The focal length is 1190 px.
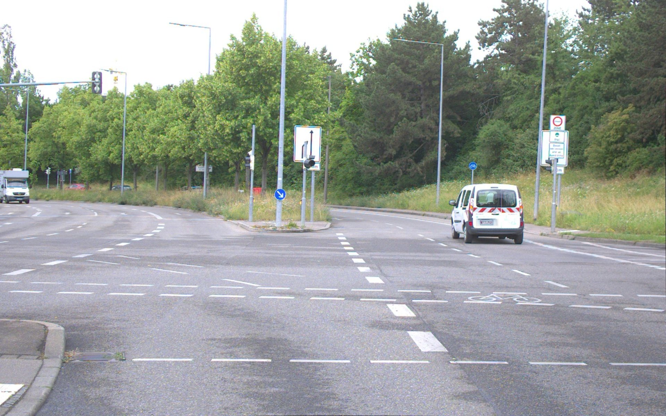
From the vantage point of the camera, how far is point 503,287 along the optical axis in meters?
18.9

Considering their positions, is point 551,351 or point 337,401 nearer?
point 337,401

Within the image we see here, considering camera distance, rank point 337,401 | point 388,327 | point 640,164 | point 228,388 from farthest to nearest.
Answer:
point 640,164
point 388,327
point 228,388
point 337,401

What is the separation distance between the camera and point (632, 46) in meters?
75.5

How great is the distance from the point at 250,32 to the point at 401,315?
165ft

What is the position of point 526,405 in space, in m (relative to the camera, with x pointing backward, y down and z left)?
(-8.38, 1.41, -1.38)

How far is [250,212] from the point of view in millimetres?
54643

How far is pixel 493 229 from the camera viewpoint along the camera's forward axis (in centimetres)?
3493

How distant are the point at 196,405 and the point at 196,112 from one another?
71.0 m

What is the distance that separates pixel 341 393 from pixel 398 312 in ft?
19.2

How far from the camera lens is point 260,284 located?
61.6 ft

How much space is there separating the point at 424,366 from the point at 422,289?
805cm

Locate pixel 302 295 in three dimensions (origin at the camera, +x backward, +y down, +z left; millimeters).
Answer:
(-16774, 1288, 398)

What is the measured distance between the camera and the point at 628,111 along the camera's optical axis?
72.4m

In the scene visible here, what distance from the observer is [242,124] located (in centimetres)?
6038

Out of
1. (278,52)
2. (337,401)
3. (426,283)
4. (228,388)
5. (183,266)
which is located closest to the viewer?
(337,401)

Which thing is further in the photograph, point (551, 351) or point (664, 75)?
point (664, 75)

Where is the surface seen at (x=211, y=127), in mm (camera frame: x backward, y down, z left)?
(-71058, -4541, 7156)

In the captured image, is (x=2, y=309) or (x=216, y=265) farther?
(x=216, y=265)

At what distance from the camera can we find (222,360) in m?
10.3

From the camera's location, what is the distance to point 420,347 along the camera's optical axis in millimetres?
11356

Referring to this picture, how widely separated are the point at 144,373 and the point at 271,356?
1336mm

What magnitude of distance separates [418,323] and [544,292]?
17.5 feet
